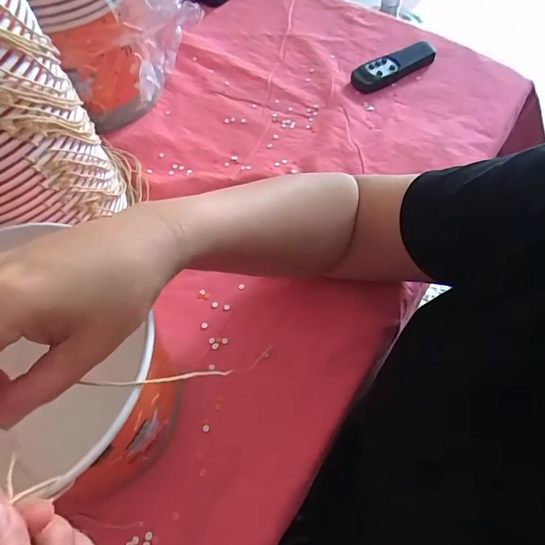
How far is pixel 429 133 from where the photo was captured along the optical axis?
19.07 inches

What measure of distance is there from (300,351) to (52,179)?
0.237m

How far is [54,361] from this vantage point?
19.1 cm

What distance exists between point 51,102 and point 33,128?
26 millimetres

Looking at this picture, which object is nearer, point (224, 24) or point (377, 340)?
point (377, 340)

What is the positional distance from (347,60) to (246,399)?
459 mm

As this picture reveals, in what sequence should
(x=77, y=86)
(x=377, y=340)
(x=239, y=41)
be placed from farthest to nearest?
(x=239, y=41)
(x=77, y=86)
(x=377, y=340)

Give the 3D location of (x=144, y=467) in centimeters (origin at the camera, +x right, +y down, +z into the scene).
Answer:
(-9.5, 14.5, 31.8)

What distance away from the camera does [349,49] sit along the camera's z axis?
1.899 feet

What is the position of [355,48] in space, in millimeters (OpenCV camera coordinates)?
(112, -303, 578)

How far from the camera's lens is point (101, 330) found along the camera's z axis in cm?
19.0

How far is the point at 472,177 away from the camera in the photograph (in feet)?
0.939

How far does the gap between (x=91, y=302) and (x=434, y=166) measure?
1.274 feet

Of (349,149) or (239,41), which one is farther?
(239,41)

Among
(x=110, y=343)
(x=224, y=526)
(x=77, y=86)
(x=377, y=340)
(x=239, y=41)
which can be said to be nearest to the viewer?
(x=110, y=343)

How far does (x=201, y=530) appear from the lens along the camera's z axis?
1.005 ft

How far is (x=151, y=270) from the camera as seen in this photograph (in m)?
0.204

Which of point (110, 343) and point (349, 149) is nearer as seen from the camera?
point (110, 343)

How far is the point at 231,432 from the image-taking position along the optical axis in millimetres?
339

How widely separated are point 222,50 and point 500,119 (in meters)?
0.360

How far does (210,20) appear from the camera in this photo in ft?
2.038

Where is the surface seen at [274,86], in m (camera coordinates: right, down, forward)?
(0.003, -0.230, 0.531)

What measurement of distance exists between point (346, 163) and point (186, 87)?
23.2 centimetres
